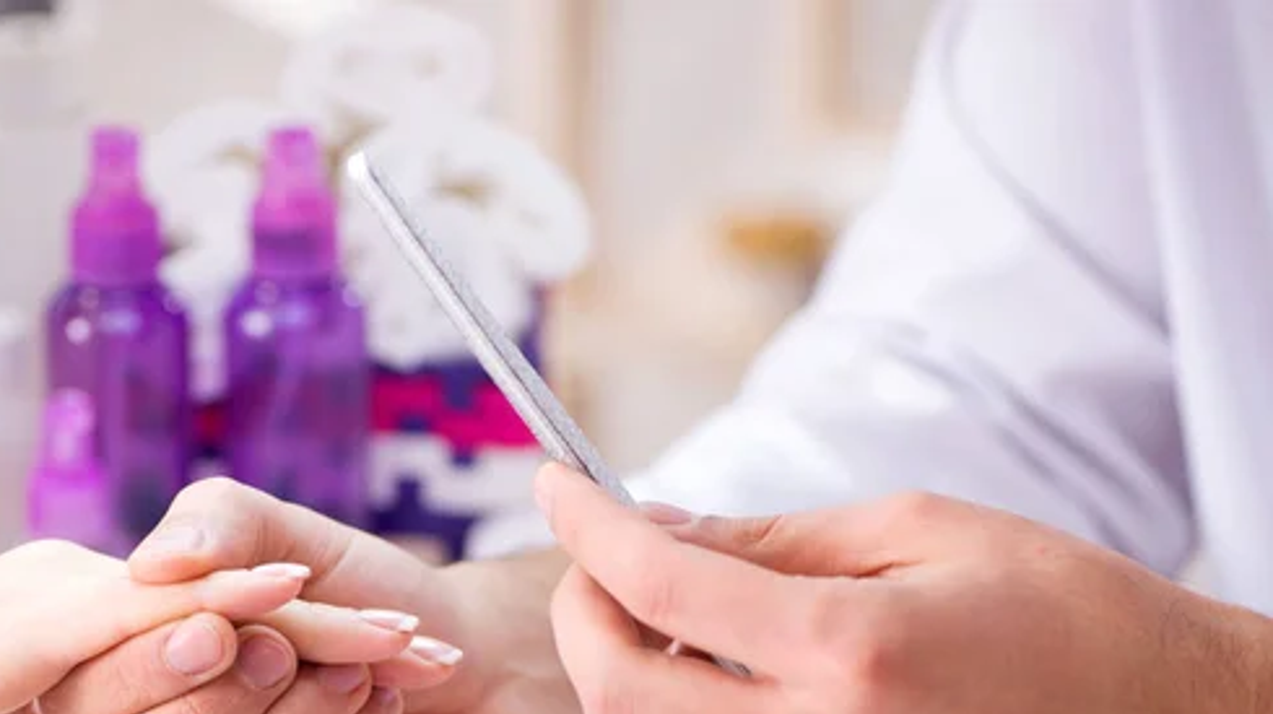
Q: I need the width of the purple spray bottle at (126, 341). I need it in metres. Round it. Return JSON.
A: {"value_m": 0.05}
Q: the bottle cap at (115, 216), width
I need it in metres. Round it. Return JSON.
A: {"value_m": 0.03}
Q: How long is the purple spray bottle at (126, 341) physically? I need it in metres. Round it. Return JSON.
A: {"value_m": 0.14}
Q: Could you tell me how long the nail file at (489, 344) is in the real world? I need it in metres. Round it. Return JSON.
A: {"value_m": 0.16}
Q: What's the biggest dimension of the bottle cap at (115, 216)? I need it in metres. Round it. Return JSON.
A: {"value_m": 0.05}
